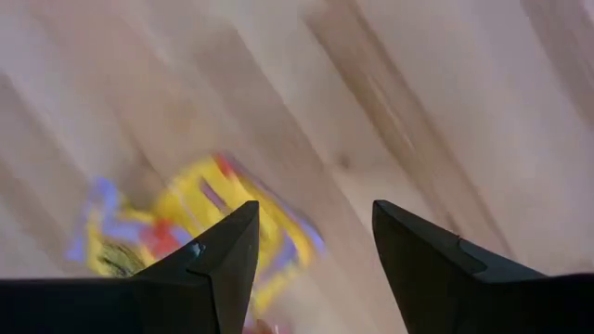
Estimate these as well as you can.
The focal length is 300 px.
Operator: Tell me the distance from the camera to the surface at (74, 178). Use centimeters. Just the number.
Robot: 19.2
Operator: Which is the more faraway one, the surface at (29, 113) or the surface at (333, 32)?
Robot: surface at (29, 113)
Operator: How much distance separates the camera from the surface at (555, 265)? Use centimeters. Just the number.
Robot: 15.6
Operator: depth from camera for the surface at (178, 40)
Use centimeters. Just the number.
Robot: 15.9
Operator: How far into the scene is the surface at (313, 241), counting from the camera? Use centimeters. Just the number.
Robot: 17.5
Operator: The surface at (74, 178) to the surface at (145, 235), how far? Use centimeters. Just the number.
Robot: 7.3
